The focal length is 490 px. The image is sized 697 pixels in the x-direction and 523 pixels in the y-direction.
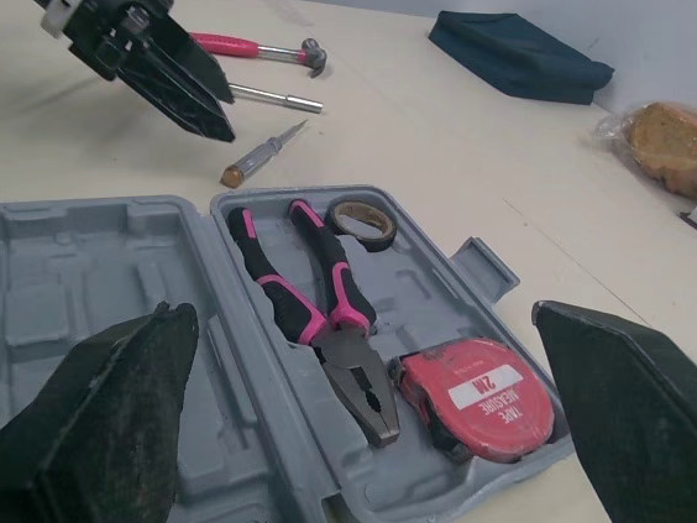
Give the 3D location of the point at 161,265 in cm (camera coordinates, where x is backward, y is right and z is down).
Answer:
(-23.6, -9.2, 0.2)

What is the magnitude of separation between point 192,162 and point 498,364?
0.23 metres

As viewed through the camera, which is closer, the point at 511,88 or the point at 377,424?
the point at 377,424

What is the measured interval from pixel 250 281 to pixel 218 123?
123 mm

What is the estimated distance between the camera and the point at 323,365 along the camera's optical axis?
0.21 meters

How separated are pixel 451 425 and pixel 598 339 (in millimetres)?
128

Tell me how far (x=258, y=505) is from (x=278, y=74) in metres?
0.43

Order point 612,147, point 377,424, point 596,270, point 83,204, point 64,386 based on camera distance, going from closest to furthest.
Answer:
point 64,386 < point 377,424 < point 83,204 < point 596,270 < point 612,147

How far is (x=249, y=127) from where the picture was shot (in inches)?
15.33

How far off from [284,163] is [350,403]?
0.701 feet

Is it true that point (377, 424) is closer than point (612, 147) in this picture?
Yes

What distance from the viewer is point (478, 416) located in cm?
19.9

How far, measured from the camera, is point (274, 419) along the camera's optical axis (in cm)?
17.9

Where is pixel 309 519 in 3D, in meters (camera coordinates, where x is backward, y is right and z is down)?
(-0.154, -0.013, 0.083)

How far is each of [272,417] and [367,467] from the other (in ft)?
0.13

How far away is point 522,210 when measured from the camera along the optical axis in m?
0.40

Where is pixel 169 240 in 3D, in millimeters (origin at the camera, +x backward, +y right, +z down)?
(-250, -93, -11)

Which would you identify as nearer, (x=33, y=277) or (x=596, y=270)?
(x=33, y=277)

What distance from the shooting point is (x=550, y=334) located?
0.10 m

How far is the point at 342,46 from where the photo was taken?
24.67 inches

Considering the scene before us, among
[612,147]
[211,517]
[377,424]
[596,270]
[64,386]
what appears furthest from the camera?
[612,147]

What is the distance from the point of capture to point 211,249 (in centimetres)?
24.2

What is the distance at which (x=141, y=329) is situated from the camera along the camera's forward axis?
7.4 cm
